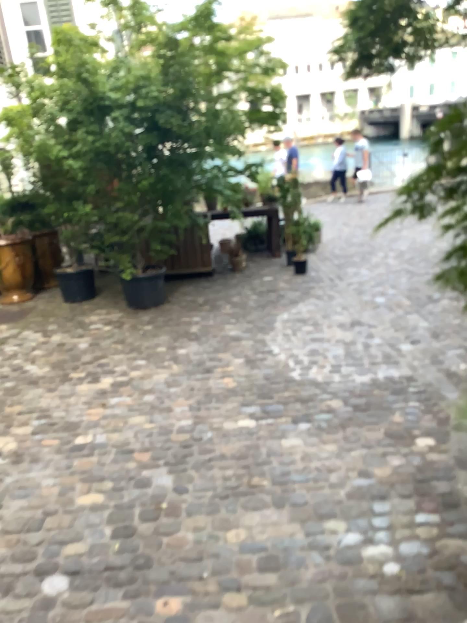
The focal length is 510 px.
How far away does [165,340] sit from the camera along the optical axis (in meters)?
4.45

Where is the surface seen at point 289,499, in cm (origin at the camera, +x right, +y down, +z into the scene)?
(26, 87, 232)

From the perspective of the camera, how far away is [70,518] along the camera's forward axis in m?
2.28

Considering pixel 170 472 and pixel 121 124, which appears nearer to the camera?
pixel 170 472

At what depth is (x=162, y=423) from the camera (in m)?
3.05

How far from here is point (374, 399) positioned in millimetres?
3164

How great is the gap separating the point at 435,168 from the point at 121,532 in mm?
1886

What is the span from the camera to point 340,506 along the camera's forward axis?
2.25 m

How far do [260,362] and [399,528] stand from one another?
6.12ft

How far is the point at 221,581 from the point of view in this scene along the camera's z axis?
74.4 inches

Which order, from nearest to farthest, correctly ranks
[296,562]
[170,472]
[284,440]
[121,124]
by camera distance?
[296,562]
[170,472]
[284,440]
[121,124]

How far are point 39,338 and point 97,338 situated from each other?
57 centimetres

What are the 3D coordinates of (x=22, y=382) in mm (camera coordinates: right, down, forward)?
(-1558, 573, 3805)

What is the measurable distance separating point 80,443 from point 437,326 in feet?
9.70

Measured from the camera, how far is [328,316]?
472 cm

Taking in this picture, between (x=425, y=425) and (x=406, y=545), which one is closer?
(x=406, y=545)

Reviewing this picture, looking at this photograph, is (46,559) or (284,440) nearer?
(46,559)

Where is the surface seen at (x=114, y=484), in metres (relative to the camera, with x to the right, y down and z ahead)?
(-0.57, 0.87, 2.50)

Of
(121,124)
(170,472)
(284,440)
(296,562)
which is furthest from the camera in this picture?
(121,124)

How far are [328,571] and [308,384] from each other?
160cm

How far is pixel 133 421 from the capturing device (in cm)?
310

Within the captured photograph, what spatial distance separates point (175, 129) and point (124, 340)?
207cm

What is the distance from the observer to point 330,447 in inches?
106
